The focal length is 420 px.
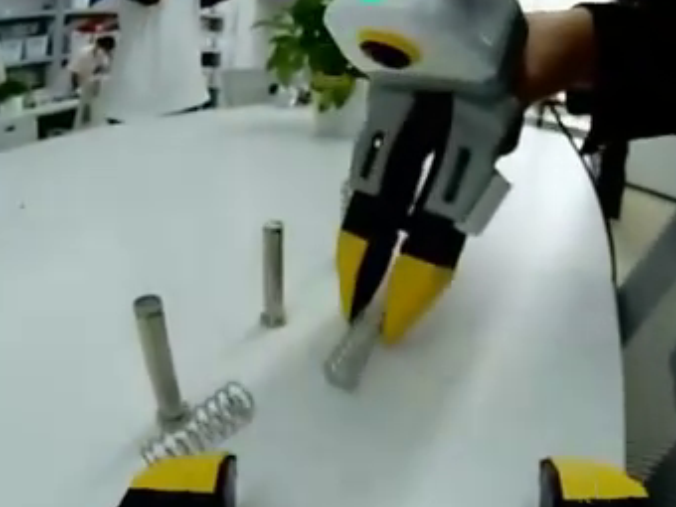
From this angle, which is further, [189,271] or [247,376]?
[189,271]

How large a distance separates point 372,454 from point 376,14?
0.566ft

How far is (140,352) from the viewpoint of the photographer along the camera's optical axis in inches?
8.12

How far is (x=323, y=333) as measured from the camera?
0.235m

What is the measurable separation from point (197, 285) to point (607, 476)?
0.844 feet

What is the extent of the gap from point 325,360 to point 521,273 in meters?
0.193

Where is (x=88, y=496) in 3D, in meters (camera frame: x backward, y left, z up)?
(-0.121, 0.100, -0.090)

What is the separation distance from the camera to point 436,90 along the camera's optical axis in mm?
190

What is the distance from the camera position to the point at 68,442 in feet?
0.469

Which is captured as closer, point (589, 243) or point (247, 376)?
point (247, 376)

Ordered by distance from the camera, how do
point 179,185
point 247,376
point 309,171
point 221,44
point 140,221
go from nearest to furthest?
point 247,376 → point 140,221 → point 179,185 → point 309,171 → point 221,44

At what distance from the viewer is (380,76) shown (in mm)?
194

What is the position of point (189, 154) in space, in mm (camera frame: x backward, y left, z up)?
(-674, 255, 167)

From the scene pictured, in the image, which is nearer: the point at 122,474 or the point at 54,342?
the point at 122,474

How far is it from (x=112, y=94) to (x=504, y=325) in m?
1.272

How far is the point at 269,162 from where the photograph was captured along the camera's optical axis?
2.098ft

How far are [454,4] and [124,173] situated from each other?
0.552m

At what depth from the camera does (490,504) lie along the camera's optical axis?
0.433ft

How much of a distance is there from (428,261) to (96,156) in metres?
0.721

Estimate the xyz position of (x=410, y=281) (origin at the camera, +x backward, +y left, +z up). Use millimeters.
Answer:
(-195, -34, -13)

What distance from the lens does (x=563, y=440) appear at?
16.0cm

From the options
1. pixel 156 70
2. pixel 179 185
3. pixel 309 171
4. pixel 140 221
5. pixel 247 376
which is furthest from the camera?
pixel 156 70

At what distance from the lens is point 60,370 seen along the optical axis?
184 mm
